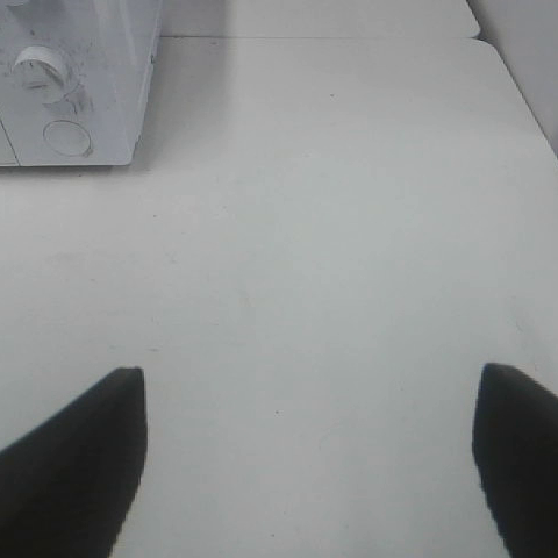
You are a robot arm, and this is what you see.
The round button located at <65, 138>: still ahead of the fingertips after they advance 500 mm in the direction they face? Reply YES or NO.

NO

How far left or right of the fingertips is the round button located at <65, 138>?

Left by 0.192 m

